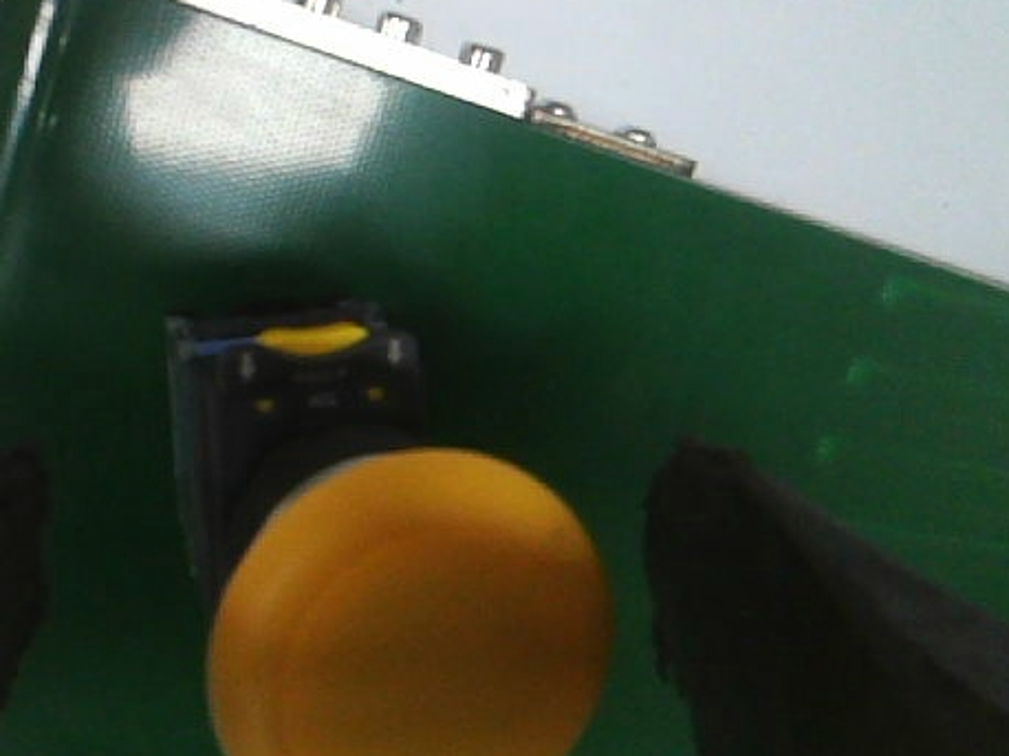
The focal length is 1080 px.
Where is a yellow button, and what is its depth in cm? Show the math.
Position in the image: (413, 629)
Opposite edges: (210, 649), (609, 649)
Size in pixels = 609 - 210 = 399 px
Real size: about 4.1 cm
Depth = focal length * real size / size in pixels = 1080 * 4.1 / 399 = 11.1 cm
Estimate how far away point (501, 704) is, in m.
0.110
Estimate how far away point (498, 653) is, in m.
0.111
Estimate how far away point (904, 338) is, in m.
0.196
